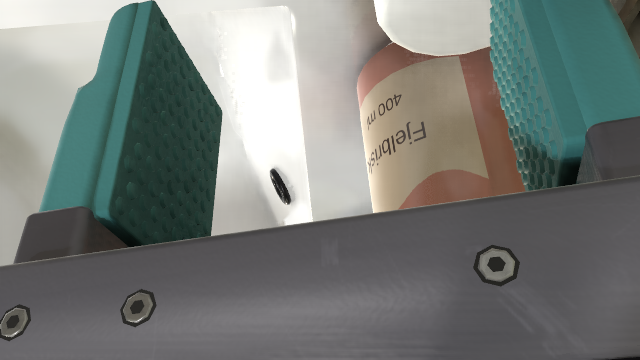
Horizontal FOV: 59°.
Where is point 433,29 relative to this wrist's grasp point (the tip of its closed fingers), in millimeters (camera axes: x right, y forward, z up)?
(26, 20, 6)

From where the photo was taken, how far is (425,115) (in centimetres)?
18.5

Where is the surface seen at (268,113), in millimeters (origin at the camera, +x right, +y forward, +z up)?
(-28, 313, 37)

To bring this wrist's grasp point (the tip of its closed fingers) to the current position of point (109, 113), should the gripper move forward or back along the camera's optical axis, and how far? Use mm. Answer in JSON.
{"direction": "back", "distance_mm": 26}

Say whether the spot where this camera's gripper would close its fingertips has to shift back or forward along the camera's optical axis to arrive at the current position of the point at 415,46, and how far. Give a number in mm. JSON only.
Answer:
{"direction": "forward", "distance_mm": 26}

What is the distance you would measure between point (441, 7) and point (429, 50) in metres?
0.016

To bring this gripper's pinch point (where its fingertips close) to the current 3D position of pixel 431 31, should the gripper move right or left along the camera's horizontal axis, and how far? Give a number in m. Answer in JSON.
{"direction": "right", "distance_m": 0.026}

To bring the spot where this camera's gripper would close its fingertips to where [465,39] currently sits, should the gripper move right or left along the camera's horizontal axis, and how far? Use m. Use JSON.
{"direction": "right", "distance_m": 0.036}

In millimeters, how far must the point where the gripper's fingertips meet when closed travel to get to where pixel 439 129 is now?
67

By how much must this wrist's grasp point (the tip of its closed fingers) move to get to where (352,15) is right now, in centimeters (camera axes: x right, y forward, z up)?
(0.8, 6.8, 2.3)

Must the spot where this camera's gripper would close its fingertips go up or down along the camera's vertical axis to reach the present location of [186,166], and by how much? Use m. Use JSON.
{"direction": "down", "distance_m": 0.030}

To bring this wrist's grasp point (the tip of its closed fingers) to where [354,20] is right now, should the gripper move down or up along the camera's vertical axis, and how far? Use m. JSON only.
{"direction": "up", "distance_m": 0.022}

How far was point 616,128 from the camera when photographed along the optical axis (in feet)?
0.241

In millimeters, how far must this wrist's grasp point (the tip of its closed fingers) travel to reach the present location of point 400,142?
67

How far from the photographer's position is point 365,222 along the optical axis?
6.9 cm

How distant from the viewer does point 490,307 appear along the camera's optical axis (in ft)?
0.197

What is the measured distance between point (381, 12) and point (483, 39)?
3.1 cm

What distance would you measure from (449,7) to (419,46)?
1.5 cm

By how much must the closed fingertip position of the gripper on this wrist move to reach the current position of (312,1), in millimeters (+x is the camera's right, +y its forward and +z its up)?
(-6, 61, 26)

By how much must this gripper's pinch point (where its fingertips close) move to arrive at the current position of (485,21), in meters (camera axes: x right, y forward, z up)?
(0.039, 0.019, 0.008)
